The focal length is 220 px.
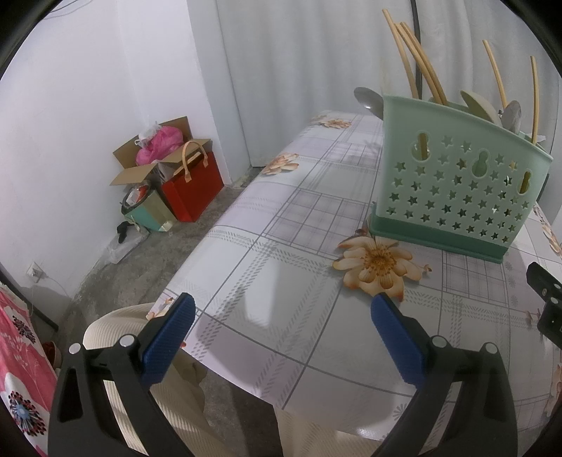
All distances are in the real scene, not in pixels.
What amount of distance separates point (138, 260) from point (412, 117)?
1.265m

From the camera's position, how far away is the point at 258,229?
246mm

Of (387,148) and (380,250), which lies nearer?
(387,148)

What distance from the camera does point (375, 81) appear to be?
73.1cm

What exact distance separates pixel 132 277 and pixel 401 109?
4.011 feet

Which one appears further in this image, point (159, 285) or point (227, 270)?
point (159, 285)

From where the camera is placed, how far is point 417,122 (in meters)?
0.125

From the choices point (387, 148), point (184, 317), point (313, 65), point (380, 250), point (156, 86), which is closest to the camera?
point (184, 317)

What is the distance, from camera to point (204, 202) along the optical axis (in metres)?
1.164

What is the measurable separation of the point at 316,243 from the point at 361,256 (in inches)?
1.91

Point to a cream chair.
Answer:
(116, 327)

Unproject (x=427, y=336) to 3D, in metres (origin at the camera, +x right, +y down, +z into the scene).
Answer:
(0.060, 0.040, 0.067)

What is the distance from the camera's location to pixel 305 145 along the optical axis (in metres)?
0.406

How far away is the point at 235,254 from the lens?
0.223 metres

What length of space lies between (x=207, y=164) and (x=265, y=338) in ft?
3.702

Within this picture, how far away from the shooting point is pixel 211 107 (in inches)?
36.86

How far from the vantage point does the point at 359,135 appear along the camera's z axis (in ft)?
1.412

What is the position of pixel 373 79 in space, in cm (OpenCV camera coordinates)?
(42.2, -72.5, 73.0)
